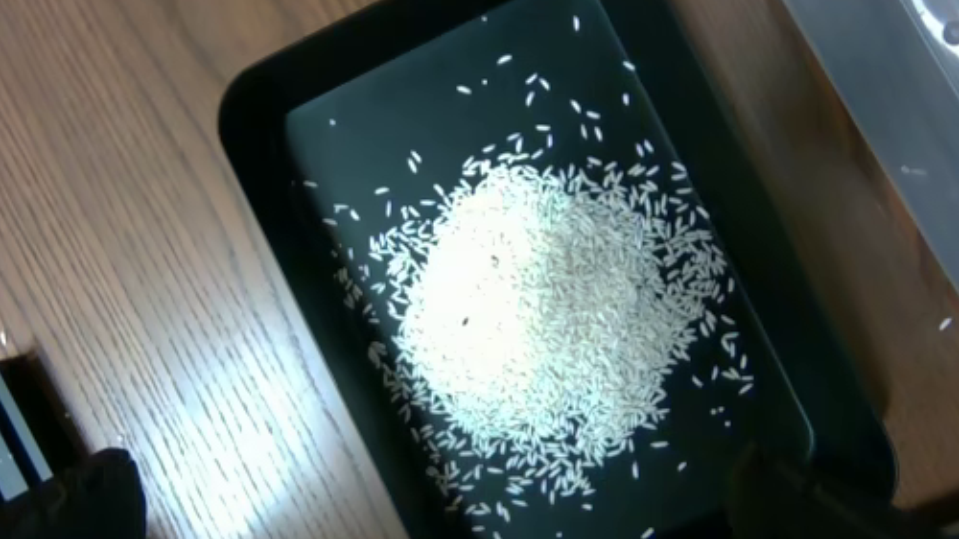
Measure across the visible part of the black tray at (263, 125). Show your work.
Real size ≈ 19.8 cm
Opposite edges: (347, 404), (764, 195)
Size in pixels = √((764 − 347)² + (404 − 195)²) = 466 px
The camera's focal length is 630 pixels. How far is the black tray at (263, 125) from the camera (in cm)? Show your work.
Depth = focal length × real size ÷ size in pixels = 630 × 19.8 ÷ 466 = 26.8 cm
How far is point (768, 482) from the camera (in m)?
0.08
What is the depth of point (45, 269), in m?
0.30
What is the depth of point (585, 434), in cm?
28.1
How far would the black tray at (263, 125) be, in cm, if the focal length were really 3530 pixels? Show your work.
Depth = focal length × real size ÷ size in pixels = 3530 × 19.8 ÷ 466 = 150.0 cm
